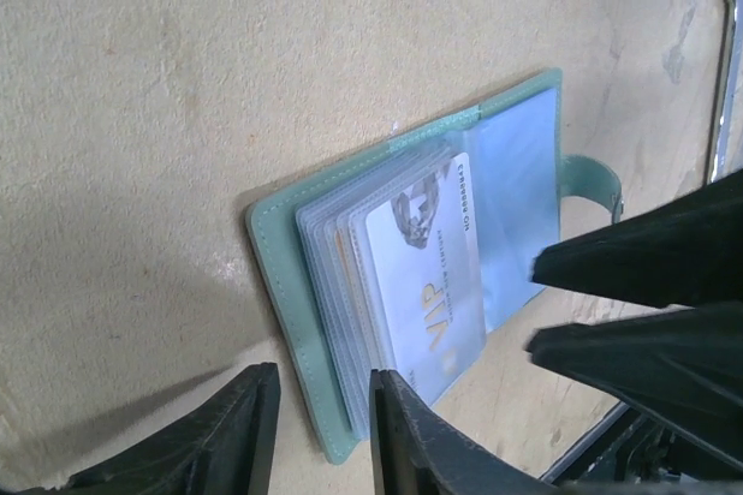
The card holder near x=584, y=179 is on the left or the right of the end effector?
1. left
2. right
Answer: 2. right
how far till the fingertips are even with the white VIP card near x=422, y=227
1. 0.21 m
2. 0.05 m
3. 0.10 m
4. 0.02 m
Answer: 2. 0.05 m
Tell me whether the jaws would still fall short of the card holder near x=584, y=179 once pushed 0.05 m along their axis.
1. No
2. Yes
Answer: 2. Yes
left/right distance from the fingertips to the white VIP card near x=422, y=227
1. 0.03 m to the left
2. 0.03 m to the right
Answer: 2. 0.03 m to the right
